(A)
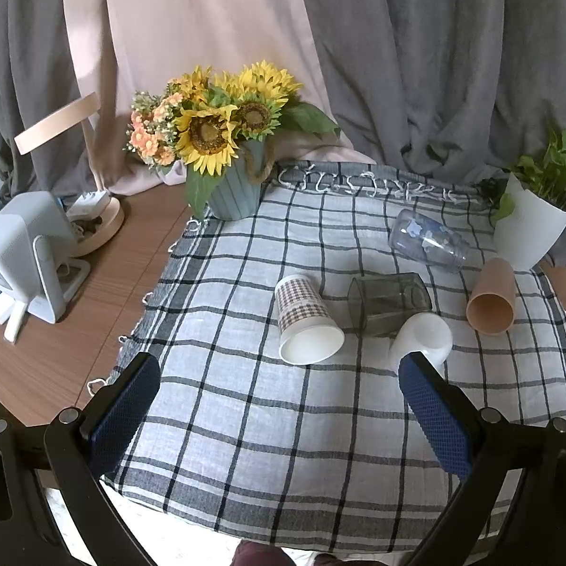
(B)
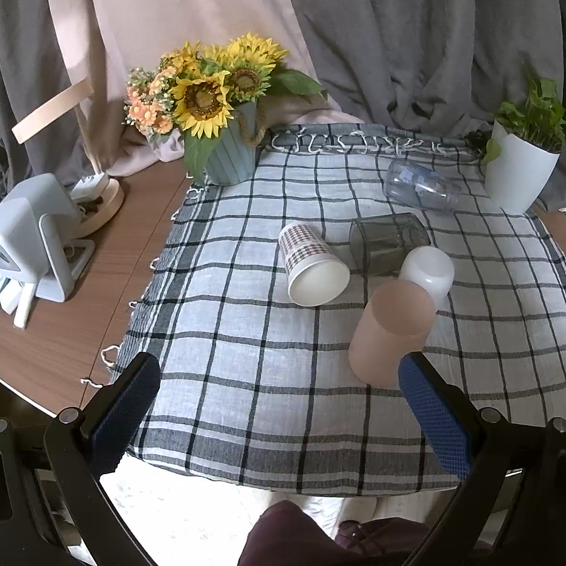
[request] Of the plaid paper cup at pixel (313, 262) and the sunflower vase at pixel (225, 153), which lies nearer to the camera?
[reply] The plaid paper cup.
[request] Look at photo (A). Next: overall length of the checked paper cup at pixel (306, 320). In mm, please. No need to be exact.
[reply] 107 mm.
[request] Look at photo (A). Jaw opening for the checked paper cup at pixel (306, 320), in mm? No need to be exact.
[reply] 58 mm.
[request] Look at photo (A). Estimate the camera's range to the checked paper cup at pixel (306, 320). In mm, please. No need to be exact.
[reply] 300 mm.
